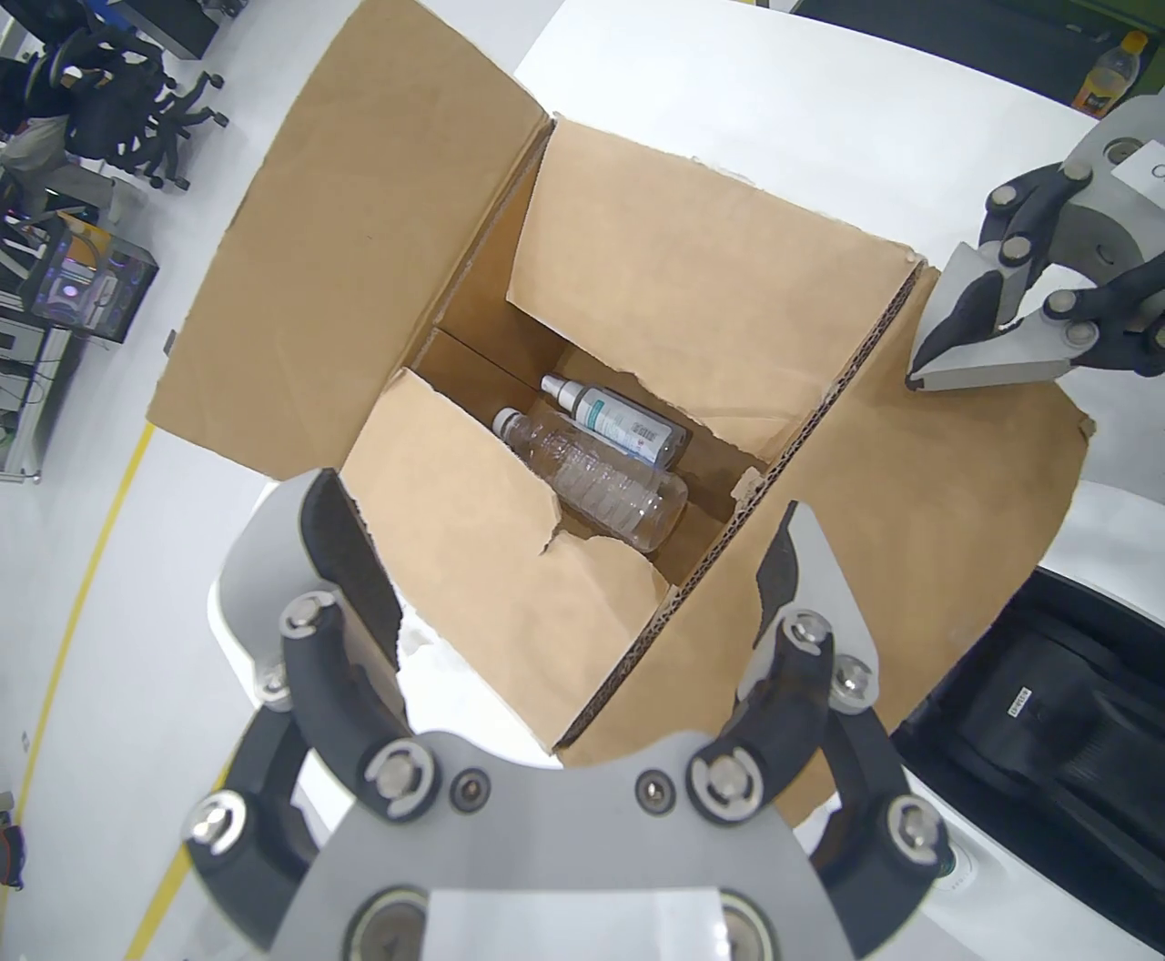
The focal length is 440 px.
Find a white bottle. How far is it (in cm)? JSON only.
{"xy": [604, 411], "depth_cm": 36.7}
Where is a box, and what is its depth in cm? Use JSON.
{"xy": [426, 245], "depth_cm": 27.9}
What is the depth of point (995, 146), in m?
0.302
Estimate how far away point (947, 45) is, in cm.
32.2
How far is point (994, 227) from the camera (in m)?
0.160
